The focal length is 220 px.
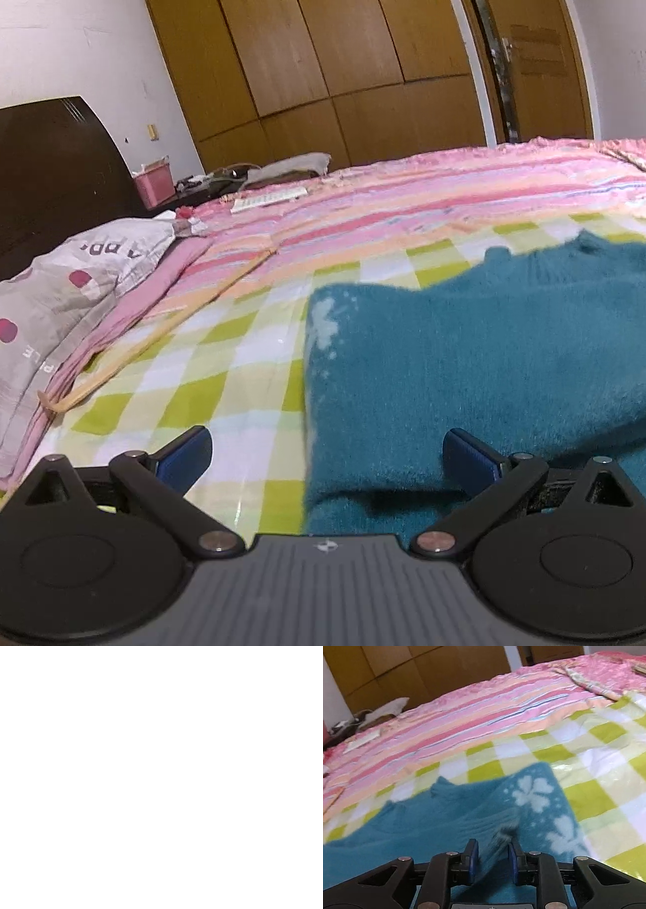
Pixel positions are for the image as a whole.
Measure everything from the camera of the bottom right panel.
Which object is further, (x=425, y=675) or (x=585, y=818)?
(x=425, y=675)

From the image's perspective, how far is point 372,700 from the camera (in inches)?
74.63

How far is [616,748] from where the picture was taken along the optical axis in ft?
0.904

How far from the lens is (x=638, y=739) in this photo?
10.65 inches

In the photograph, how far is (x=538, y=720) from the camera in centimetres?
45.4

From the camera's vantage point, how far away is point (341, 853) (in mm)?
246

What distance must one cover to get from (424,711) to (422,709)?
0.280ft

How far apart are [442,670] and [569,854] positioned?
2.078 metres

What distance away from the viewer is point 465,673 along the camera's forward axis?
1.919 metres

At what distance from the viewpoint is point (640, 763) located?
23.6cm

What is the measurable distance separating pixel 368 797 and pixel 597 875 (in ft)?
1.602

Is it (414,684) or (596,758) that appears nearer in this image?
(596,758)

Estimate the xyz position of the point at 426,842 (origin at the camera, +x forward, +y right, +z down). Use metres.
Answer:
(0.218, -0.062, 0.068)

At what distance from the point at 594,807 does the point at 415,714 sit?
855 mm

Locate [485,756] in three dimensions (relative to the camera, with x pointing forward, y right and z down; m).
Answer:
(0.379, 0.001, -0.036)

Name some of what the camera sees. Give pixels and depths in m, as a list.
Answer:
- teal sweater (434,832): 0.228 m
- checked sheet (638,779): 0.222 m

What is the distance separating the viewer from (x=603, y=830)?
0.633ft

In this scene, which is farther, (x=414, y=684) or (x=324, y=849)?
(x=414, y=684)
